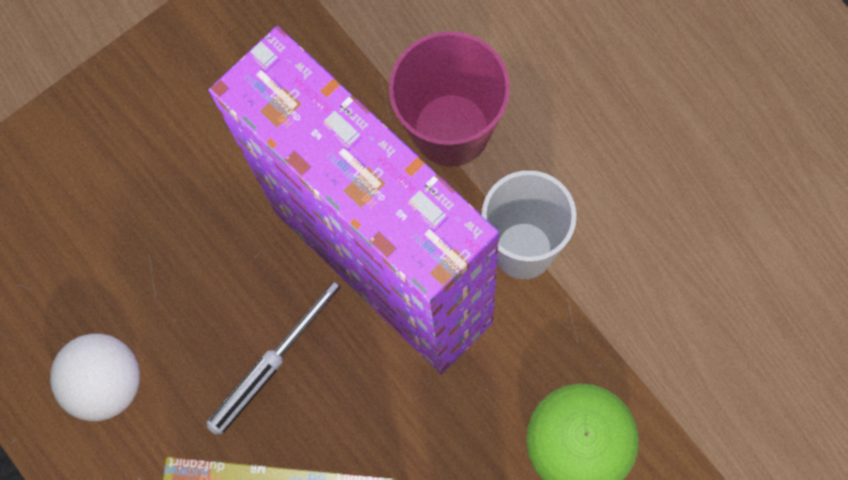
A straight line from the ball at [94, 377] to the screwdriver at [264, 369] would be 13 centimeters long.
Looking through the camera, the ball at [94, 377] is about 97 centimeters away.
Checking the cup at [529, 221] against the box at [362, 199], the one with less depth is the box.
